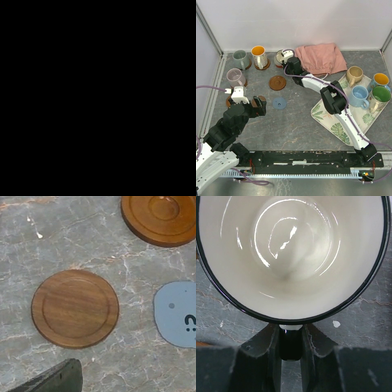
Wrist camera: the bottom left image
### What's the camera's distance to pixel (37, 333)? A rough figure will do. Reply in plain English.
376 mm.

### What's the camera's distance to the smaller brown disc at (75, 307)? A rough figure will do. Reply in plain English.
382 mm.

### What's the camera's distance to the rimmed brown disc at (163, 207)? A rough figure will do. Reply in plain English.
441 mm.

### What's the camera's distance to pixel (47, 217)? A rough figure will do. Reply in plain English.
435 mm.

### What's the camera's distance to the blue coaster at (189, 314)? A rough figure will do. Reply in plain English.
386 mm.

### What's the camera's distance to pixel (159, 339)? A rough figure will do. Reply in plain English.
376 mm.

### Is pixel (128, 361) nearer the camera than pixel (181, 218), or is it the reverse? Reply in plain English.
Pixel (128, 361) is closest.

